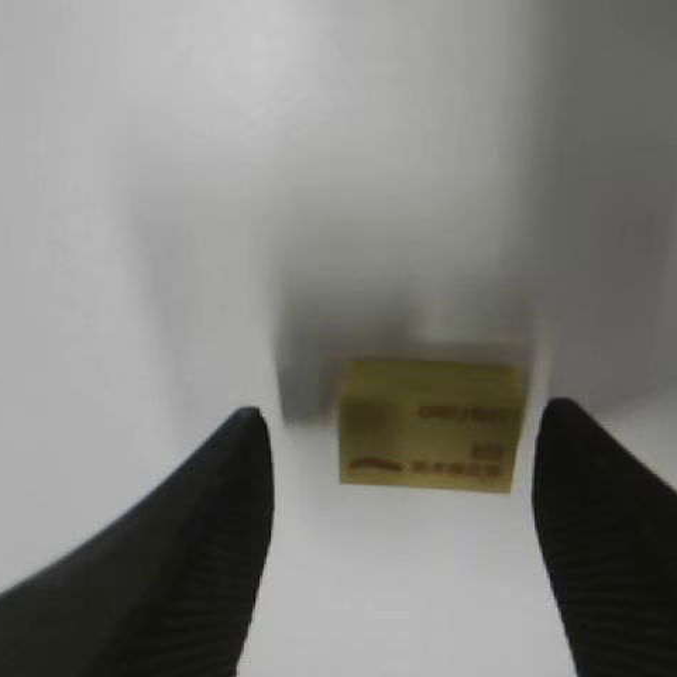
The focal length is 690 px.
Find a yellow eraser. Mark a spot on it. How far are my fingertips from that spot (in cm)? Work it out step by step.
Where the fingertips would meet: at (406, 458), depth ≈ 12.1 cm
Yellow eraser: at (423, 423), depth ≈ 11.7 cm
Forward = object depth − fingertip depth = 11.7 − 12.1 = -0.4 cm
Right of the fingertips ≈ 0.3 cm
Down from the fingertips ≈ -0.7 cm
Distance = √(forward² + right² + down²) = √((-0.4)² + 0.3² + (-0.7)²) = 0.9 cm
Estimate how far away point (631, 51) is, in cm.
9.3
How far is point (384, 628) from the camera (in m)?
0.15
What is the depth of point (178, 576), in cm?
7.5
